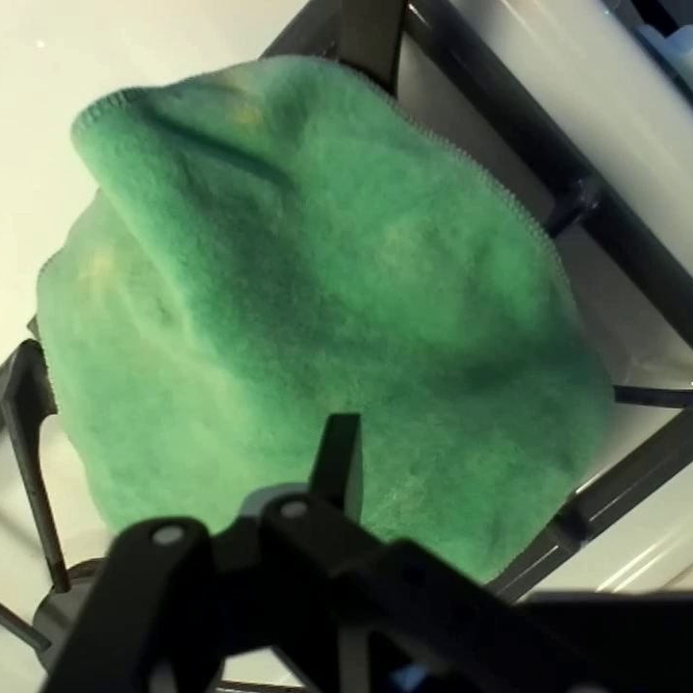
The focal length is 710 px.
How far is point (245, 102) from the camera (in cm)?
19.5
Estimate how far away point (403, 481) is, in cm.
21.5
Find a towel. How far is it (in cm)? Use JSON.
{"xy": [304, 272], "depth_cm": 19.8}
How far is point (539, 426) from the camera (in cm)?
22.8
